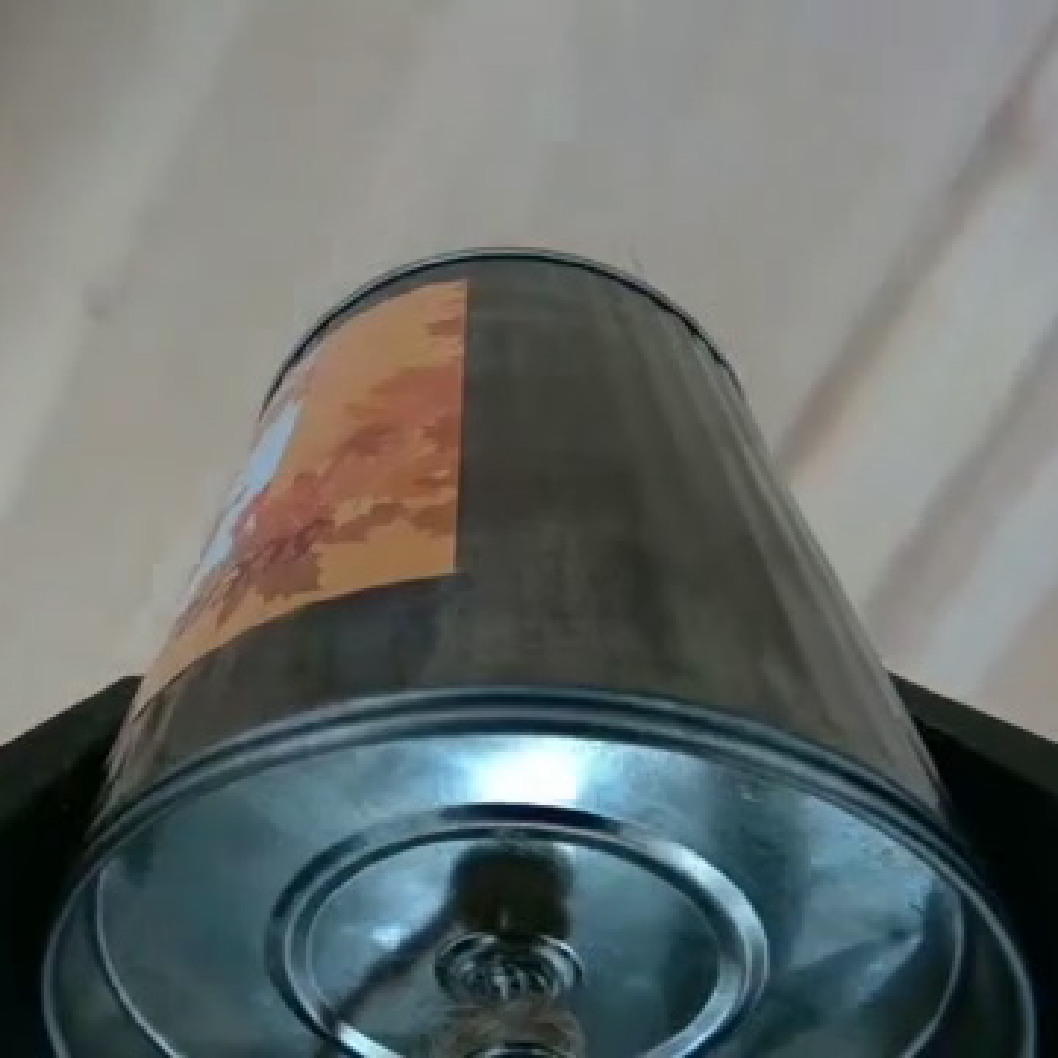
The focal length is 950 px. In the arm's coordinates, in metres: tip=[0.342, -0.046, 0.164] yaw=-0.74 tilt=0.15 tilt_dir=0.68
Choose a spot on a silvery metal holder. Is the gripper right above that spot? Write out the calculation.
Silvery metal holder: at (509, 706)
Spot straight below the gripper: (483, 705)
Gap right in the image ≈ -0.003 m
Gap up in the image ≈ 0.019 m
Image right, in the arm's axes = (cos(yaw), sin(yaw)) = (cos(-0.74), sin(-0.74)) = (0.738, -0.674)
Image up, in the arm's axes = (-sin(yaw), cos(yaw)) = (0.674, 0.738)
Move = gap right × image right + gap up × image up = -0.003 × (0.738, -0.674) + 0.019 × (0.674, 0.738) = (0.011, 0.016) m
New position = tip + move = (0.342, -0.046) + (0.011, 0.016) = (0.353, -0.030) m
Distance to move = √(0.011² + 0.016²) = 0.019 m
Lined up (within 0.02 m)? 0.019 < 0.02, so yes
